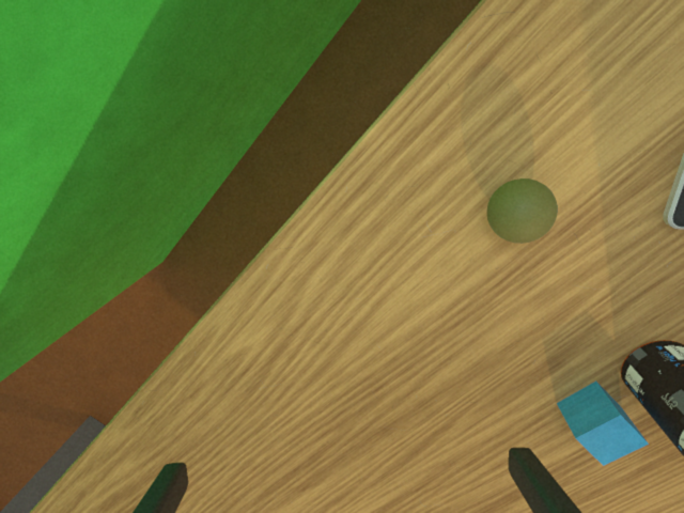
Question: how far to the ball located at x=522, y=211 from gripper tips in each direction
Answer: right by 11.1 cm; up by 7.3 cm; forward by 12.8 cm

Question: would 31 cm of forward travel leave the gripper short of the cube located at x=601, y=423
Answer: no

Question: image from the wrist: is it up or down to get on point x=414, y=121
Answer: up

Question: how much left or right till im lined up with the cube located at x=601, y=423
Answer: right by 19.9 cm

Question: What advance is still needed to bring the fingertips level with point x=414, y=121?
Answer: ~16.6 cm

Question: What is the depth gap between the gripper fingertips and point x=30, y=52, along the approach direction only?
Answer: ~19.2 cm

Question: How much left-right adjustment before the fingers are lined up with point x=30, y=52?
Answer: left by 22.2 cm

